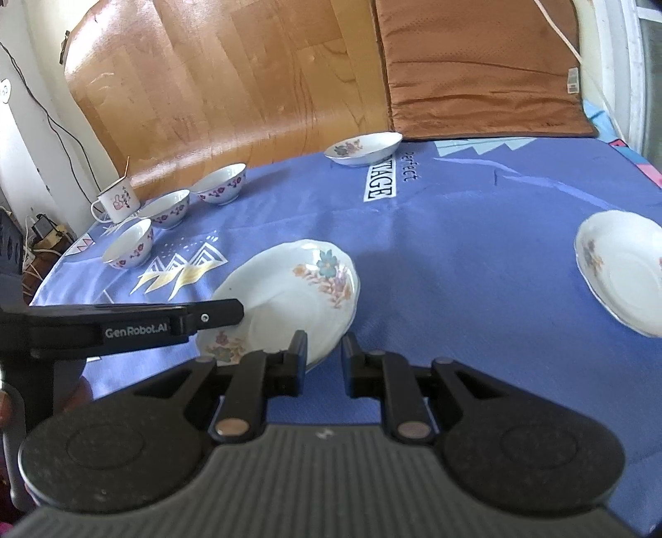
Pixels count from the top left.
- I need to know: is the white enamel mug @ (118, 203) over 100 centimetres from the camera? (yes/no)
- no
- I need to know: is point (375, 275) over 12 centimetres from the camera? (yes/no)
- yes
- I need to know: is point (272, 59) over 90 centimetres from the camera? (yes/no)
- no
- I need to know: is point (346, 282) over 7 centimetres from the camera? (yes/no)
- yes
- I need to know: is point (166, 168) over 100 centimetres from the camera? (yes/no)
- no
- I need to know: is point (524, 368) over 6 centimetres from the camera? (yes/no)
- yes
